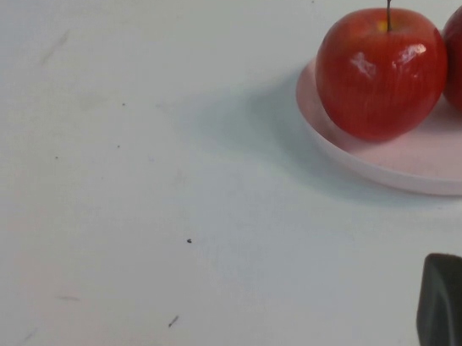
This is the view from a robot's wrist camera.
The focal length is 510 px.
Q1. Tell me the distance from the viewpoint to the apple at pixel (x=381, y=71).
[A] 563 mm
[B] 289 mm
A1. [B]

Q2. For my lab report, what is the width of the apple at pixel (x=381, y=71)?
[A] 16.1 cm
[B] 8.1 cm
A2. [B]

